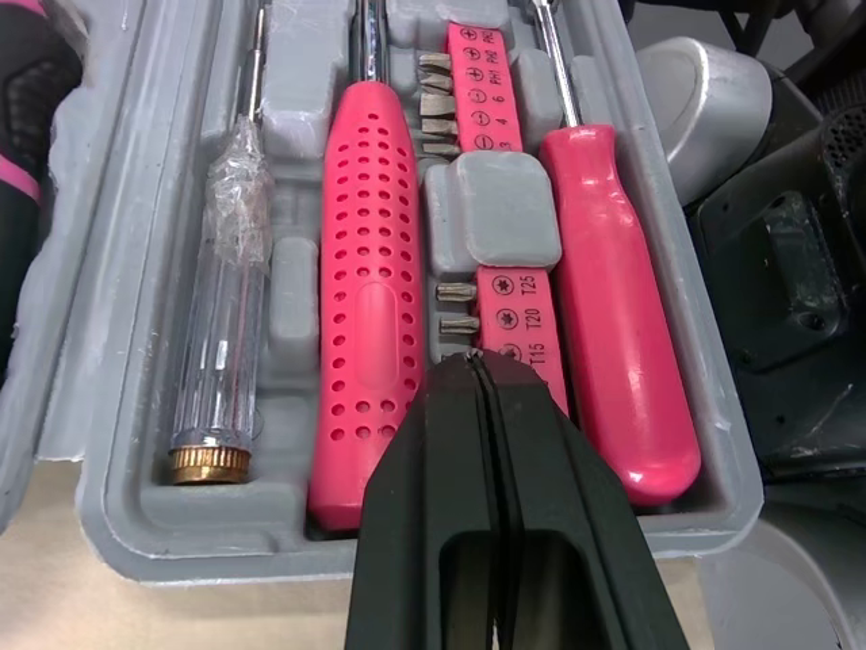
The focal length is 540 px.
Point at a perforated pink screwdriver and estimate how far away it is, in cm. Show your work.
Pixel: (368, 298)
Edges: (320, 263), (419, 267)
Size in the image = sqrt((419 - 320)^2 + (267 - 263)^2) = 99 px
Real size ≈ 1.9 cm
Distance = focal length * real size / size in the image = 540 * 1.9 / 99 = 10.4 cm
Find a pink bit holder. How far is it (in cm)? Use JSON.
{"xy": [486, 102], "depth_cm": 12.5}
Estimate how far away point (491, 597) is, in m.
0.06
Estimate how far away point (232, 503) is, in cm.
8.4
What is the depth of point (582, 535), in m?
0.06
